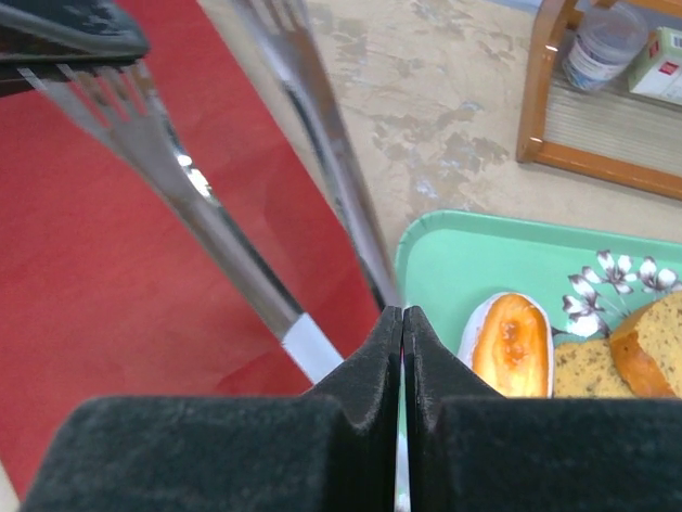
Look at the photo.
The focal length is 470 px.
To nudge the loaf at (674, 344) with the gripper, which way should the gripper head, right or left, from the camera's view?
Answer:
right
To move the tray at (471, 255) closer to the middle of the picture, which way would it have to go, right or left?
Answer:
left
